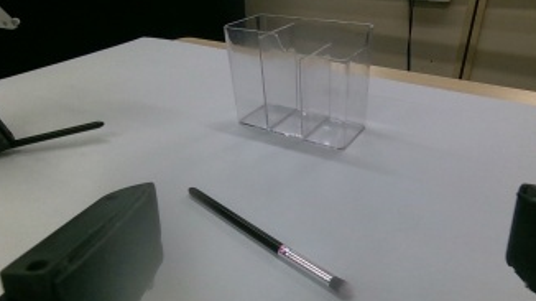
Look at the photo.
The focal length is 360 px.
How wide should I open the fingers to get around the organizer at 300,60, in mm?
131 millimetres

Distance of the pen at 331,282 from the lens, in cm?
That's 20.6 centimetres.

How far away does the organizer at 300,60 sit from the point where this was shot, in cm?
Maybe 30.1 centimetres.

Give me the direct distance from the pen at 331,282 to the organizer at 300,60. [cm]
18.5 centimetres or so.

